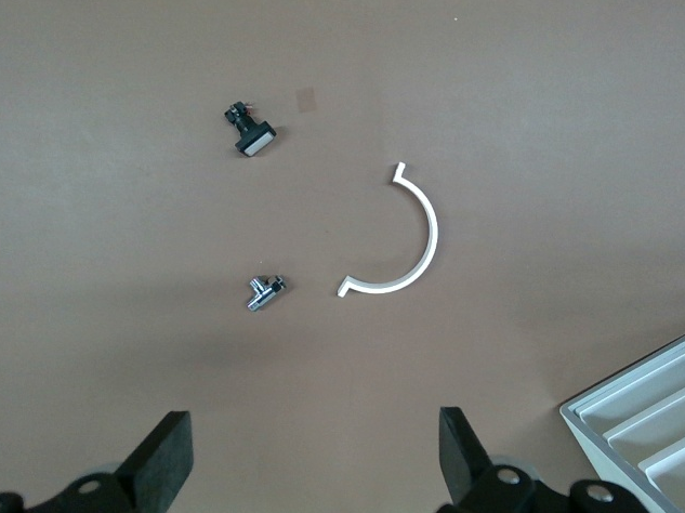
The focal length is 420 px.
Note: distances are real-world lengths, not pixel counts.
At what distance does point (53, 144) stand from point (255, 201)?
283 mm

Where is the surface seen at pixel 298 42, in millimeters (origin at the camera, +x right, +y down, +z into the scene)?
(-57, -276, 541)

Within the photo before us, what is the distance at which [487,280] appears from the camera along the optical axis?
580 mm

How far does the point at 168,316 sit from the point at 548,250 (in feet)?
1.768

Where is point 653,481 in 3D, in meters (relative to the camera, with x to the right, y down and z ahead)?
(0.339, 0.245, 0.451)

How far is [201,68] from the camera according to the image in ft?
1.794

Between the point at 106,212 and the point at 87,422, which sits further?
the point at 87,422

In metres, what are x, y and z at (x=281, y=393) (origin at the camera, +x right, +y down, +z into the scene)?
(-0.088, 0.199, 0.608)

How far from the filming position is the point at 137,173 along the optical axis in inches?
22.32

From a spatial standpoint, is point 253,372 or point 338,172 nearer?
point 338,172

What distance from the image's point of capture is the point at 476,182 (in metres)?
0.562

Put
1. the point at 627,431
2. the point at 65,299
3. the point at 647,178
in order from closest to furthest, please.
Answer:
the point at 627,431
the point at 647,178
the point at 65,299

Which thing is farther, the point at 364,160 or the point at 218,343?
the point at 218,343

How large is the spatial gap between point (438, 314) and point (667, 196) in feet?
1.132

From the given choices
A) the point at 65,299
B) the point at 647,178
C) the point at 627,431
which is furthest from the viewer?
the point at 65,299

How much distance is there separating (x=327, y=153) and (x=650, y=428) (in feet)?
1.744

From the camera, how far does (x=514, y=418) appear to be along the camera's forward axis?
609mm

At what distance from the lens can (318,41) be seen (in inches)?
21.28

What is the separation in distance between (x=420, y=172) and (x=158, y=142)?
0.353 meters

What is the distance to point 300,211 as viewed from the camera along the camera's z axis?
57.1 centimetres

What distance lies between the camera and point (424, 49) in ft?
1.772

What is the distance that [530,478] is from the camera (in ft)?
0.339

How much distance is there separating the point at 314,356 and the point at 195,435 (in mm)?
218
